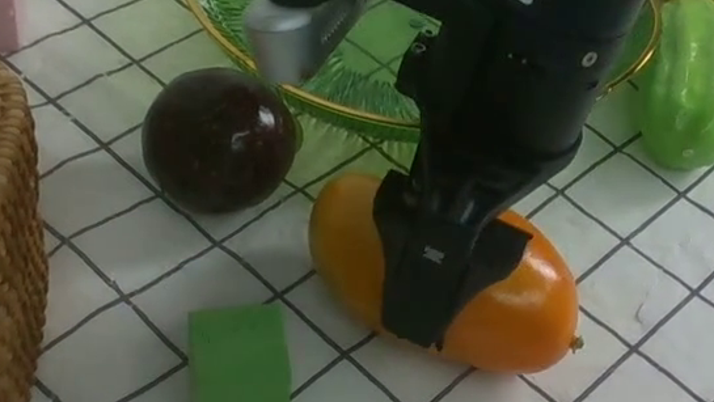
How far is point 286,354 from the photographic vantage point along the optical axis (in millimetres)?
444

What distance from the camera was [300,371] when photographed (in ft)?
1.585

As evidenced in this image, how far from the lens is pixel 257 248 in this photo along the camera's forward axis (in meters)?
0.528

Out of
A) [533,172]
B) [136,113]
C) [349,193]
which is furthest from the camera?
[136,113]

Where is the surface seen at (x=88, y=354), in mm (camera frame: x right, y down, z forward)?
(-106, 61, 477)

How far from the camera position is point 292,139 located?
0.524 m

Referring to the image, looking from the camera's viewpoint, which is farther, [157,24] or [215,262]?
[157,24]

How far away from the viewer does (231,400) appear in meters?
0.440

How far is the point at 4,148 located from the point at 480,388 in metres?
0.213

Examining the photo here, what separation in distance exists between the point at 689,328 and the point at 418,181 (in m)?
0.174

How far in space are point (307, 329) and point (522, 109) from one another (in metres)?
0.155

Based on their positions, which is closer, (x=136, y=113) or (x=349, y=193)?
(x=349, y=193)

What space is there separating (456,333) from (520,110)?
0.108 m

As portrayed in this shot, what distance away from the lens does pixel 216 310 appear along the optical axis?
45.4 centimetres

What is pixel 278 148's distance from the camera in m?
0.515

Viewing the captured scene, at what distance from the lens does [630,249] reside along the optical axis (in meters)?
0.553

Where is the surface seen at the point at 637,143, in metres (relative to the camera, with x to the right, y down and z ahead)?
(0.145, -0.030, 0.605)

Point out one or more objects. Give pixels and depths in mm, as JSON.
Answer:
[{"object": "mango", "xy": [548, 295], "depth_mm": 462}]
